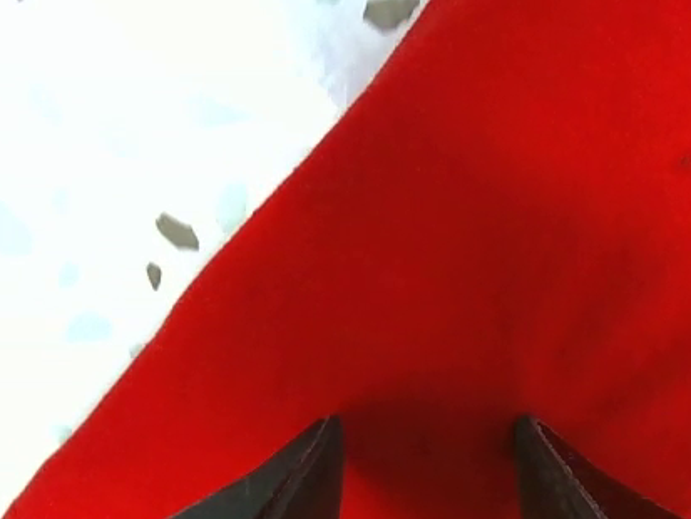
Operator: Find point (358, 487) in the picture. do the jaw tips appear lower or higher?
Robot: The jaw tips are higher in the picture.
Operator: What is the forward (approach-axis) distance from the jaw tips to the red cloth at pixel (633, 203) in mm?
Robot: About 23 mm.
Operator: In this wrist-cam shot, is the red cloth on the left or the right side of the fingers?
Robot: Going by the photo, right.
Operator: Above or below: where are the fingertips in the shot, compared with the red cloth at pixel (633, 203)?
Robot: The fingertips appear below the red cloth at pixel (633, 203) in the shot.
